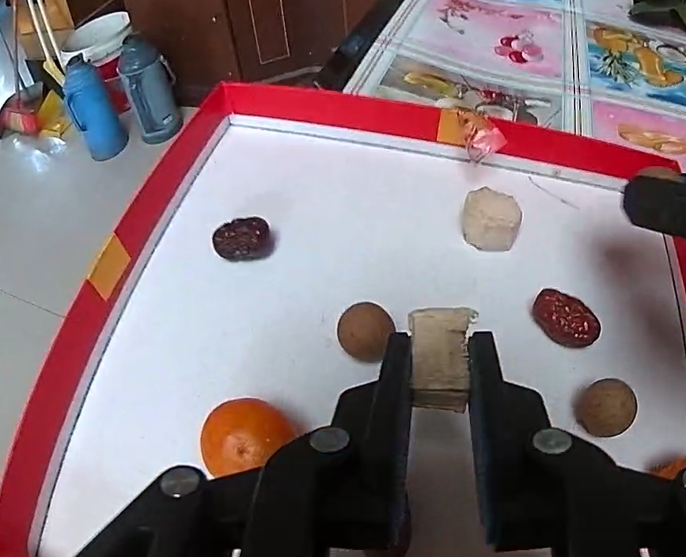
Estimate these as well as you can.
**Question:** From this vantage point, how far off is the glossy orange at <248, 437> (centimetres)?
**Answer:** 14.4 cm

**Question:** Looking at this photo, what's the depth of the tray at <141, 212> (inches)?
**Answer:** 8.3 in

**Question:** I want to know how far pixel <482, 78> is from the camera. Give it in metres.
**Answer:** 0.311 m

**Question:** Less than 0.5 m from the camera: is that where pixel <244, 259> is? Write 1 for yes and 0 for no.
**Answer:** 1

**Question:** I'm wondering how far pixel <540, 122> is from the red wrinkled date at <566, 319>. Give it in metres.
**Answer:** 0.160 m

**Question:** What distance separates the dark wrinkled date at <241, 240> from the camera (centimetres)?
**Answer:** 20.7 cm

